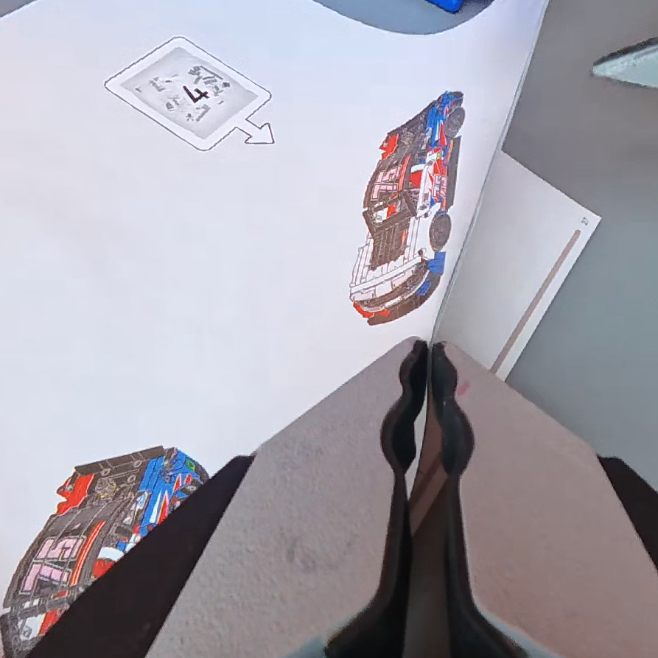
**Question:** What depth does the camera see the spot at pixel (464, 584) at in inches? No need to be exact.
**Answer:** 3 inches

**Question:** What depth does the camera see the instruction booklet @ (121, 246) at in inches? No need to be exact.
**Answer:** 7 inches

**Question:** What depth does the camera see the spot at pixel (489, 31) at in inches? No need to be exact.
**Answer:** 7 inches

**Question:** What depth does the camera see the spot at pixel (33, 519) at in inches? No need to be exact.
**Answer:** 6 inches

